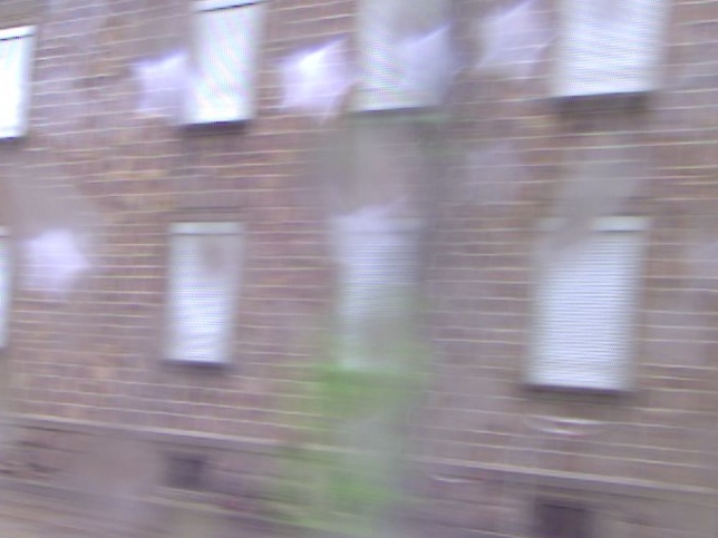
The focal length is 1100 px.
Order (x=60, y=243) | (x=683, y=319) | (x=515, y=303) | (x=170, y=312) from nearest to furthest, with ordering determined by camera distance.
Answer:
(x=683, y=319)
(x=515, y=303)
(x=170, y=312)
(x=60, y=243)

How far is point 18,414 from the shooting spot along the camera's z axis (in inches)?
657

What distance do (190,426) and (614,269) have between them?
6.07 metres

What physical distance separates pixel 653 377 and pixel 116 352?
25.3ft

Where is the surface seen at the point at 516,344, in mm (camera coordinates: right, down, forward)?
(1864, 881, 13345)

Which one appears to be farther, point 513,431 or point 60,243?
point 60,243

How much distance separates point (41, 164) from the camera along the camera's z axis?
1729 cm

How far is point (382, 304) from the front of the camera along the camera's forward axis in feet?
46.6

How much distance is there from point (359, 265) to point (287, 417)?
2148 millimetres

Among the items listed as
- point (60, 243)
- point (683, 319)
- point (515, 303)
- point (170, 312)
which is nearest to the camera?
point (683, 319)

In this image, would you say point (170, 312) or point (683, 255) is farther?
point (170, 312)

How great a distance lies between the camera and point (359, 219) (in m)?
14.5

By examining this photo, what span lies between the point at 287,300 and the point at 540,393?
373 cm

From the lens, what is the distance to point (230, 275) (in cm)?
1538

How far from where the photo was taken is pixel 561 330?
43.1 ft

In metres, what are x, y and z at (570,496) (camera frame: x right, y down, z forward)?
(2.41, 2.52, 12.66)

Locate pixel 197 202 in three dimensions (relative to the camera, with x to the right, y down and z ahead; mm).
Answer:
(-2315, -901, 15798)

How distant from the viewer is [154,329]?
15.8 meters

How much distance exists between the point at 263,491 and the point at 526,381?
3800mm

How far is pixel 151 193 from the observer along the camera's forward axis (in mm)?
16177

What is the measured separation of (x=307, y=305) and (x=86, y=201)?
4282 mm

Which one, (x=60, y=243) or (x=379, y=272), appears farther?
(x=60, y=243)

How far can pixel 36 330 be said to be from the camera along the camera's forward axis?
55.2 ft
